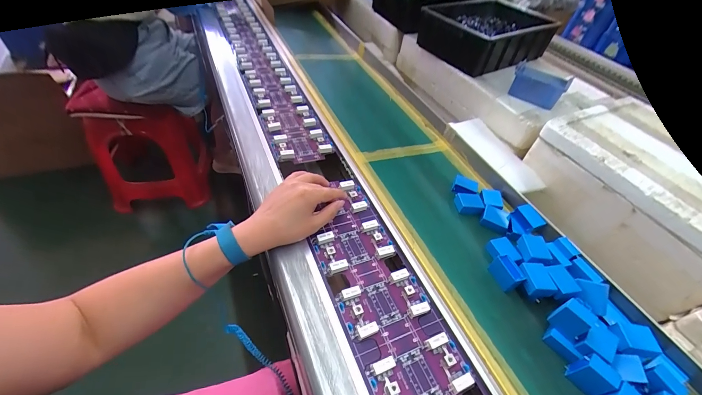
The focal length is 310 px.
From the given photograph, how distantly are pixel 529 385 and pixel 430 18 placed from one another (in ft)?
2.15

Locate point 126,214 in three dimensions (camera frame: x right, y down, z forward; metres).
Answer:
(-1.021, 0.076, 1.403)

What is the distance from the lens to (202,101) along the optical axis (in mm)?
1186

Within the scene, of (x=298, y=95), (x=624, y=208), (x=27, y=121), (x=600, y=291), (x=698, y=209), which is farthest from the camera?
(x=27, y=121)

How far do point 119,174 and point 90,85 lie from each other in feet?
1.33

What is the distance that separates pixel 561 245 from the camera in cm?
40.0

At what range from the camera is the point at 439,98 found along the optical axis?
0.77 meters

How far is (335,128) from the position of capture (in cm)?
61.1

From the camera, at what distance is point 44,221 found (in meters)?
1.37

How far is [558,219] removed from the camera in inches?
22.28

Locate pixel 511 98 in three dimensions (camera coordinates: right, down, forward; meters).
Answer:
(0.314, -0.194, 0.606)

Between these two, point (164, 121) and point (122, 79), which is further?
point (164, 121)

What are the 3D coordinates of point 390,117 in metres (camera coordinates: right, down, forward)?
(0.157, -0.323, 1.239)

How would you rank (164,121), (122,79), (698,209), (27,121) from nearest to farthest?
(698,209), (122,79), (164,121), (27,121)

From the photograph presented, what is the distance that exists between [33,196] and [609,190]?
1.98 meters

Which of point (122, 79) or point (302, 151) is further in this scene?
point (122, 79)

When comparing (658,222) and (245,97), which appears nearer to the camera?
(658,222)

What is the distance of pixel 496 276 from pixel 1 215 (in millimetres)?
1898

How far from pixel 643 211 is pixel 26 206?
204.1 cm

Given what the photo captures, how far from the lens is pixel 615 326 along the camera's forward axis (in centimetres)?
33.8

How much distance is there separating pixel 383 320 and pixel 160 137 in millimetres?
1141

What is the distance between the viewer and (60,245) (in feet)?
4.57

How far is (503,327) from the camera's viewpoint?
14.47 inches
